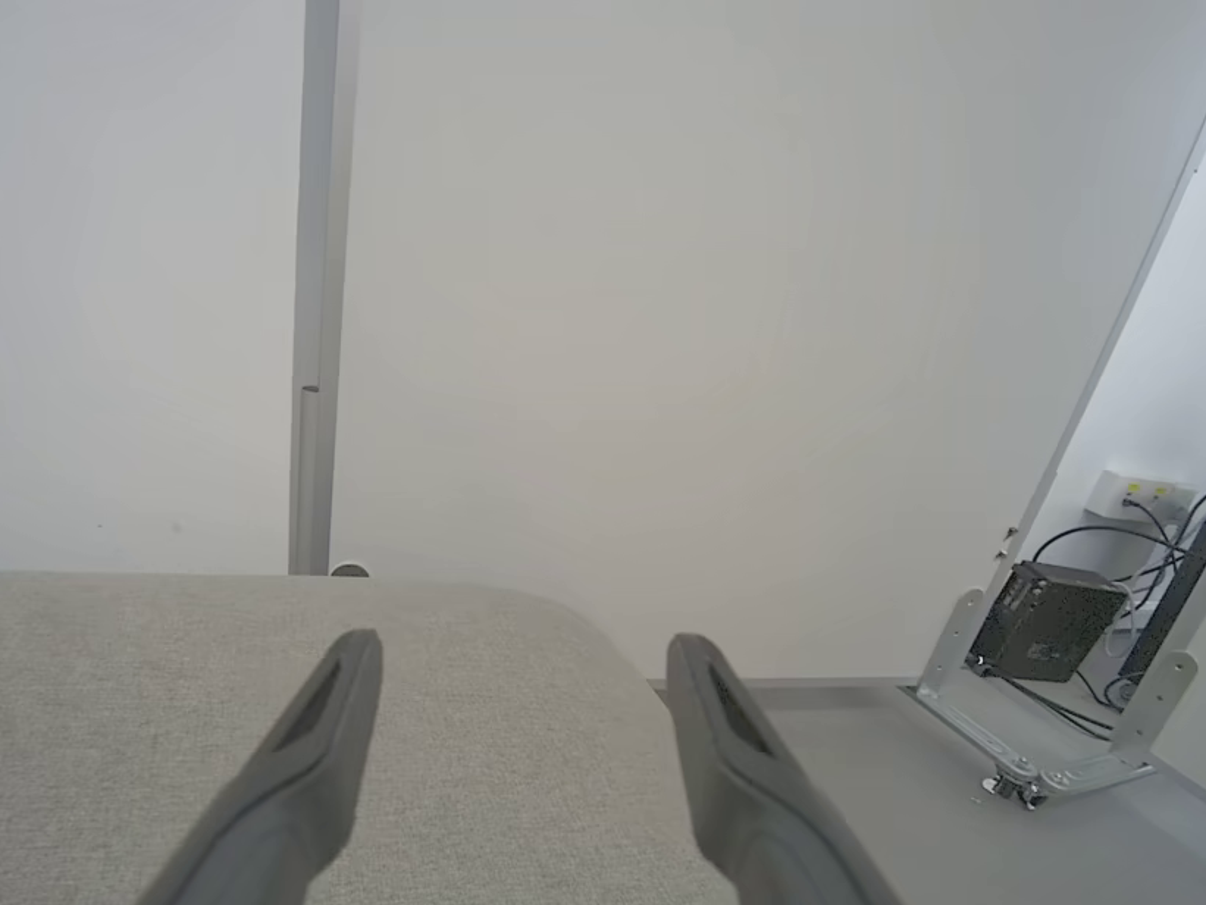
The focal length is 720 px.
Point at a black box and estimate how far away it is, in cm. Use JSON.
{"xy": [1045, 616], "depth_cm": 123.8}
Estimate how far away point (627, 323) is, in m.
0.734
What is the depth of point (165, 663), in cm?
37.9
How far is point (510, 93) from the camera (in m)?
0.616
